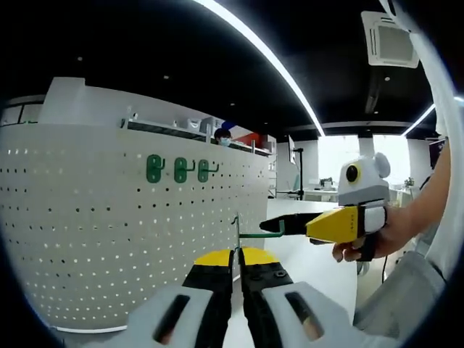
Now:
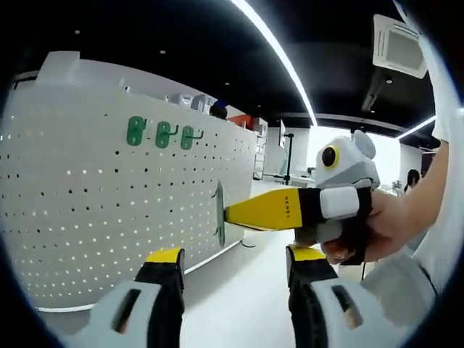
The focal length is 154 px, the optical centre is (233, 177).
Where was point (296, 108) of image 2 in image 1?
[301, 121]
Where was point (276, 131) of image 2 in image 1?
[285, 146]
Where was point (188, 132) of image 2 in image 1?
[204, 165]
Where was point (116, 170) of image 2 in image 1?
[139, 206]
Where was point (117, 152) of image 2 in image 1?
[138, 190]
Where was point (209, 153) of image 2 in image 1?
[225, 183]
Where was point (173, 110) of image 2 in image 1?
[187, 145]
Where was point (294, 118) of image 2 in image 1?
[301, 131]
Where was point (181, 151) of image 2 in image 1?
[199, 183]
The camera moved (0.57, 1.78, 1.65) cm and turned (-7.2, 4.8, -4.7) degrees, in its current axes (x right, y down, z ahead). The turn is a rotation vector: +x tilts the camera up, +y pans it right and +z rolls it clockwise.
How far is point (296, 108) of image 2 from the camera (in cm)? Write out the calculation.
Match in image 1: (301, 121)
Lens distortion: too large to triangulate
Estimated depth ≈ 410.2 cm
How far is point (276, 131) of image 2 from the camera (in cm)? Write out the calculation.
Match in image 1: (285, 146)
Lens distortion: small
Without the rotation = (285, 146) rotated by (7.2, -4.8, 4.7) degrees = (276, 130)
Parallax in y = 130 - 131 = -1 px, too small to triangulate
Estimated depth ≈ 527.3 cm
